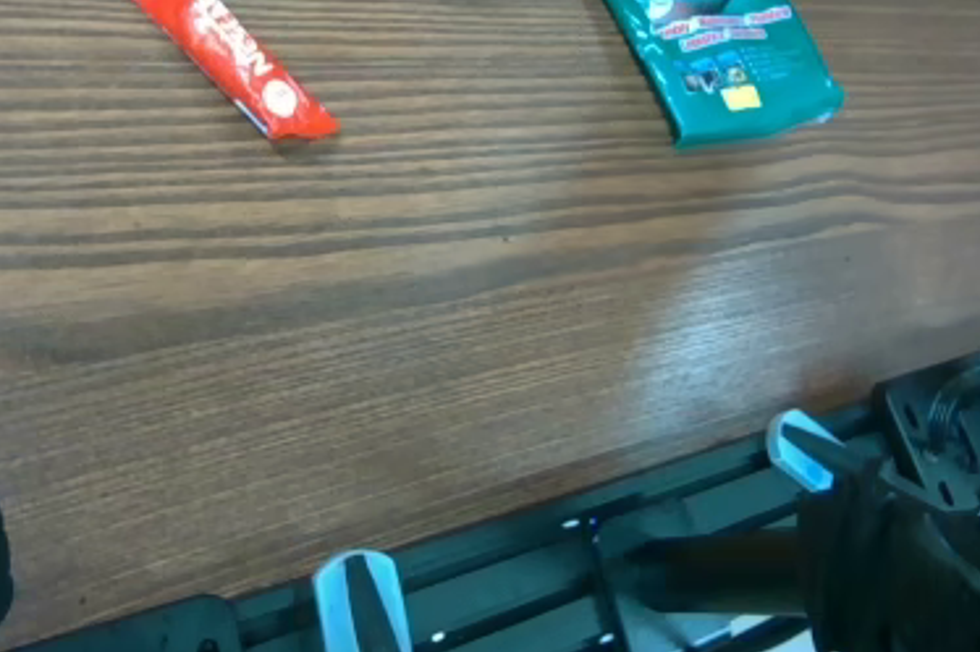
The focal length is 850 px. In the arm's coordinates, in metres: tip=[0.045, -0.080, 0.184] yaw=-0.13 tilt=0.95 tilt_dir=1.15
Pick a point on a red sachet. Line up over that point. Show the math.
Red sachet: pixel (189, 14)
Spot straight below the gripper: (164, 573)
Gap right in the picture ≈ -0.019 m (measured parallel to the ground, though from here the point appears right of the landing spot)
Gap up in the picture ≈ 0.199 m
Picture right, in the arm's axes = (cos(yaw), sin(yaw)) = (cos(-0.13), sin(-0.13)) = (0.992, -0.130)
Picture up, in the arm's axes = (-sin(yaw), cos(yaw)) = (0.130, 0.992)
Move = gap right × picture right + gap up × picture up = -0.019 × (0.992, -0.130) + 0.199 × (0.130, 0.992) = (0.007, 0.200) m
Goal = tip + move = (0.045, -0.080) + (0.007, 0.200) = (0.052, 0.120) m
Length of the move = √(0.007² + 0.200²) = 0.200 m
Lined up already (within 0.02 m)? 0.200 ≥ 0.02, so no
